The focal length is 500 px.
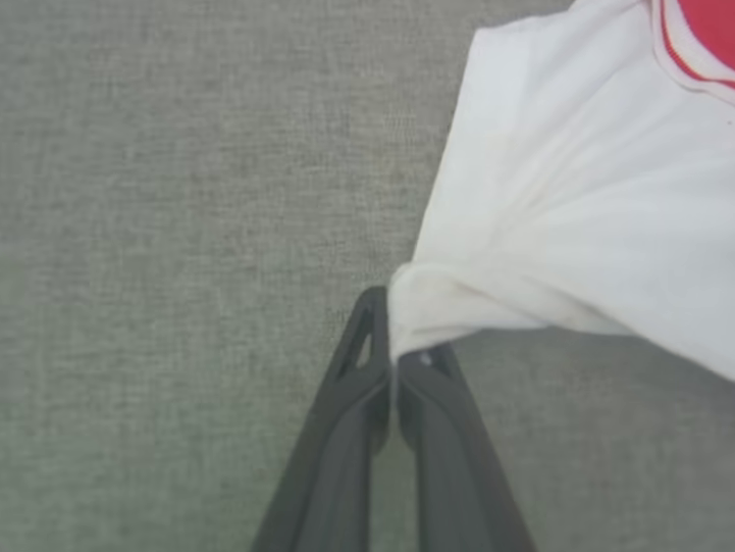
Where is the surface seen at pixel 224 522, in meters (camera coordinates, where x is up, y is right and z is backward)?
(-0.057, -0.033, -0.118)

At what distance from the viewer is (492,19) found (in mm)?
158

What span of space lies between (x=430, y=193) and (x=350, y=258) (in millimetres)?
29

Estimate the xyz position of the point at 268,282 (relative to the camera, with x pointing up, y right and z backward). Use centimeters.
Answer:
(-0.2, -2.5, -13.3)

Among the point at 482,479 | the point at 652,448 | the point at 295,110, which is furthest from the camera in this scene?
the point at 295,110

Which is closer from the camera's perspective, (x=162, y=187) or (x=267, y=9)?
(x=162, y=187)

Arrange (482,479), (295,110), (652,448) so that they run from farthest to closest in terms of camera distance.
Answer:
(295,110)
(652,448)
(482,479)

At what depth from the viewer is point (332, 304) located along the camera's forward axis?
13.1cm

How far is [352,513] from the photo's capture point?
0.062 metres

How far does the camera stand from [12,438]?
125 mm

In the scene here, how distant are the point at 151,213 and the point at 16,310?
41 mm

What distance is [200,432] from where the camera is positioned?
125 mm

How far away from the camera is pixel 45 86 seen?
0.153m

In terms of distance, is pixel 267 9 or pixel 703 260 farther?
pixel 267 9

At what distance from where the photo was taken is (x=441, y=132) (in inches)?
5.66

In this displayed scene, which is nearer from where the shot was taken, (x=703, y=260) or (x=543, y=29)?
(x=703, y=260)

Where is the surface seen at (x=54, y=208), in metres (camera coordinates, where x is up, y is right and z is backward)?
(0.018, -0.084, -0.140)

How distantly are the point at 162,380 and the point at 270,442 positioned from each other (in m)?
0.031

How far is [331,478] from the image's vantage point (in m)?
0.064

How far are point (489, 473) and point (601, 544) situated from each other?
0.080 m

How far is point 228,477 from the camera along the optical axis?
122 mm

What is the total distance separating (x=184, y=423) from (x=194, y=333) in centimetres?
2.2

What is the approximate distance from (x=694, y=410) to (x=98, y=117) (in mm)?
185
